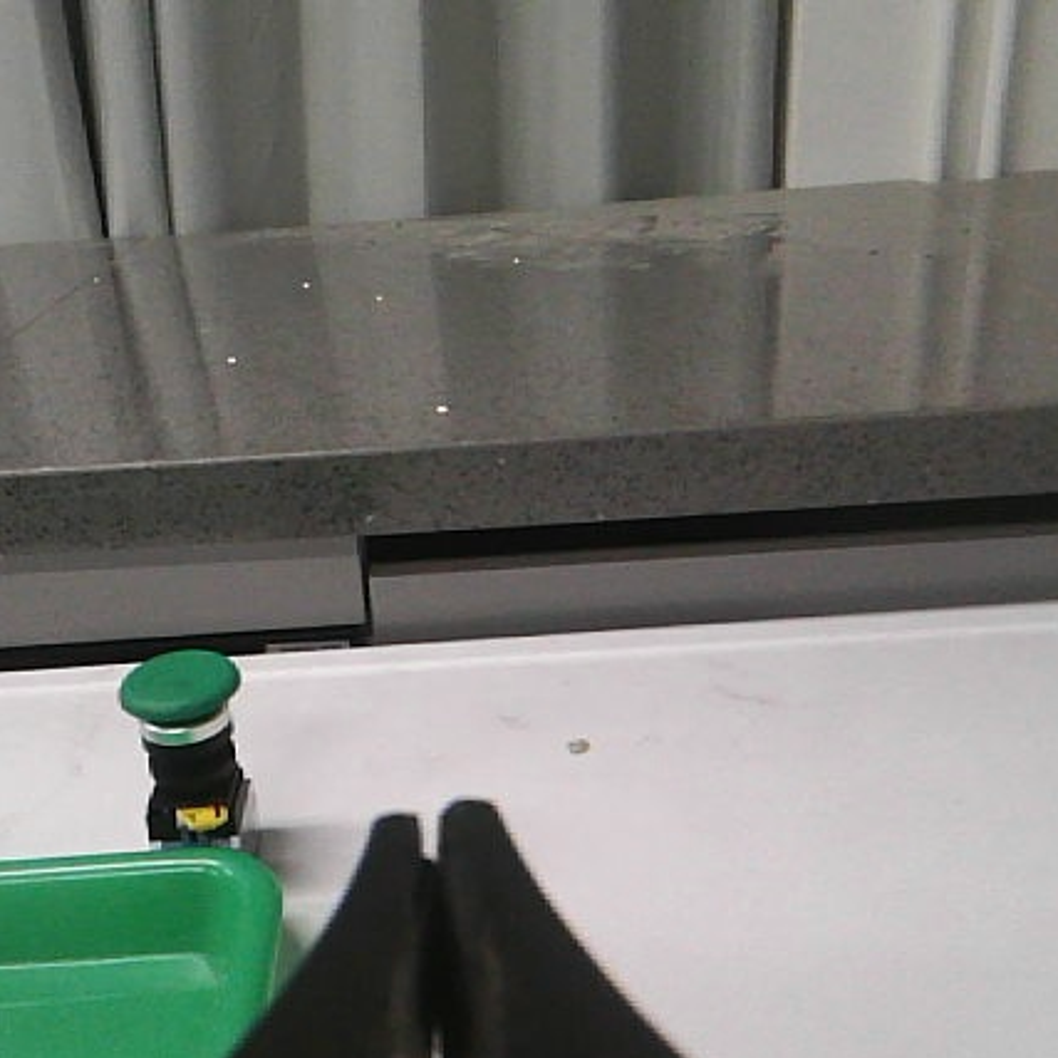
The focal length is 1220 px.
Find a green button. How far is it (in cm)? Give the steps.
Pixel: (179, 687)
Opposite edges: (122, 687), (236, 687)
Apparent span = 236 - 122 = 114 px
Physical span: about 3.7 cm
Distance = focal length * physical span / apparent span = 1220 * 3.7 / 114 = 39.6 cm
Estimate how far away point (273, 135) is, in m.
1.109
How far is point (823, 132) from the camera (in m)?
1.080
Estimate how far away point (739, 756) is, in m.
0.467
